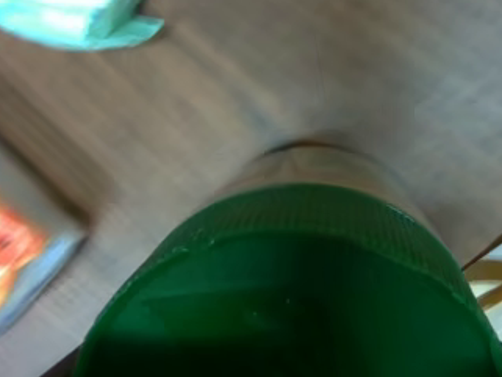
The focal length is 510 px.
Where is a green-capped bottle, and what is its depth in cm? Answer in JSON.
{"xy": [283, 326], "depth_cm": 6.5}
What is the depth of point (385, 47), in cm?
14.1
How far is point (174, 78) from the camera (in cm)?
14.8
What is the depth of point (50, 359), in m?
0.170
